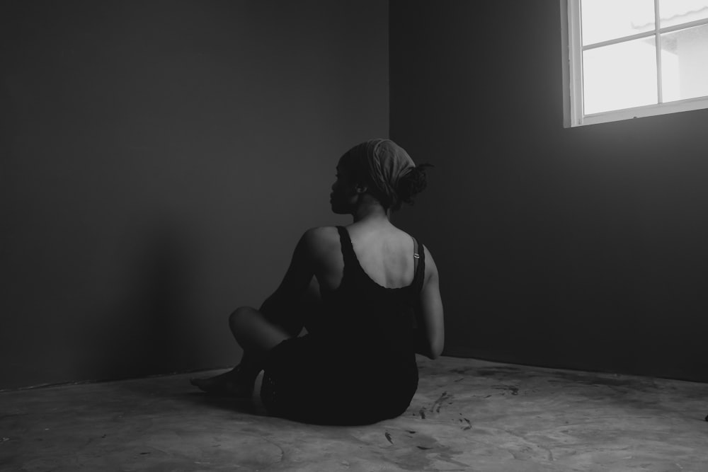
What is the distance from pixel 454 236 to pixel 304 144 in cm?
103

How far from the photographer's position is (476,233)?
3439 millimetres

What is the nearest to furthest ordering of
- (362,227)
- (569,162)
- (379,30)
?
(362,227), (569,162), (379,30)

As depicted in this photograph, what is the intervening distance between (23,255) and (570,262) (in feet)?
8.25

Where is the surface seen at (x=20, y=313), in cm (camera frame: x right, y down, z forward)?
(-131, 30, 234)

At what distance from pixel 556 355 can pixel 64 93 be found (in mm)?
2621

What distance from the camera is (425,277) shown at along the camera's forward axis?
200cm

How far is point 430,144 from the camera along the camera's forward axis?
369 centimetres

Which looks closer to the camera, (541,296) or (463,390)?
(463,390)

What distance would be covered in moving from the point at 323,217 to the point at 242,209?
546 millimetres

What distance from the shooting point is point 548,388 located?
253cm

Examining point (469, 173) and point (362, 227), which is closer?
point (362, 227)

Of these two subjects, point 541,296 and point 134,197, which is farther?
point 541,296

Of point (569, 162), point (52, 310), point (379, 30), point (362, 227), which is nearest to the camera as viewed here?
point (362, 227)

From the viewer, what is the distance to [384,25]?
3.92 m

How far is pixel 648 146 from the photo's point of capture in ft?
9.29

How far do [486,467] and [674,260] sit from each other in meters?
1.78

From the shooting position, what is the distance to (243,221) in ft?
10.1

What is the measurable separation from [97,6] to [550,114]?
2269 mm

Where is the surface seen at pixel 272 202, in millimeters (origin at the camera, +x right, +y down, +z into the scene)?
(-436, -181, 3191)

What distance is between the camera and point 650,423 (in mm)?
1917

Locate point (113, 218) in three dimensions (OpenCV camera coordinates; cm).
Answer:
(-105, -8, 261)

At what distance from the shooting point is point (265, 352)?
1.95 meters
